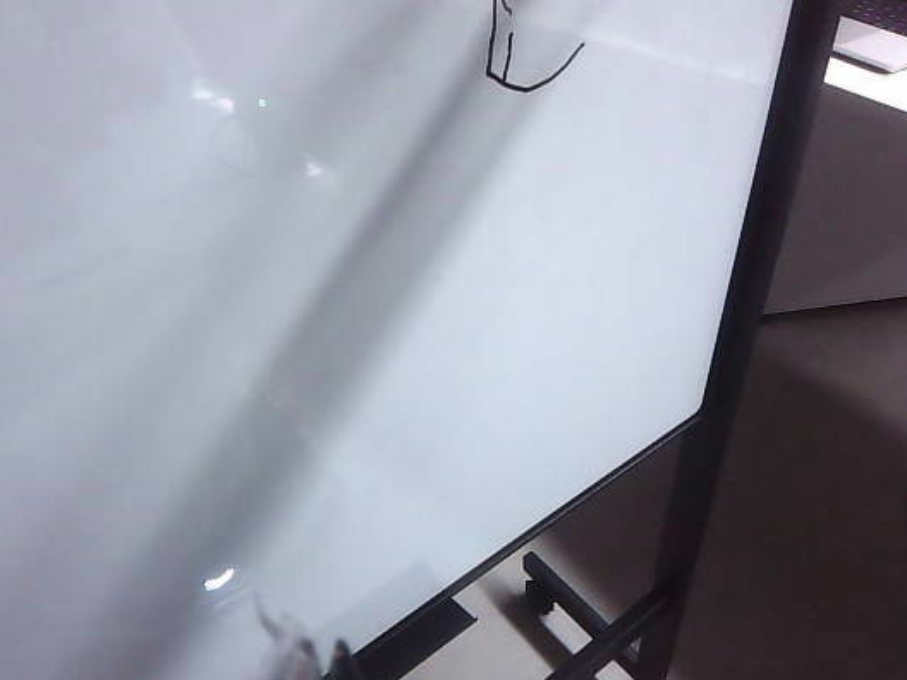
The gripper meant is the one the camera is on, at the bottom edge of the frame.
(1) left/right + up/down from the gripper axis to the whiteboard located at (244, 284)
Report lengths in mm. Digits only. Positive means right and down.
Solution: -64, 67
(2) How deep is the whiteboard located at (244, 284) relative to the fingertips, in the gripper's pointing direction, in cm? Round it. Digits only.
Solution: 27
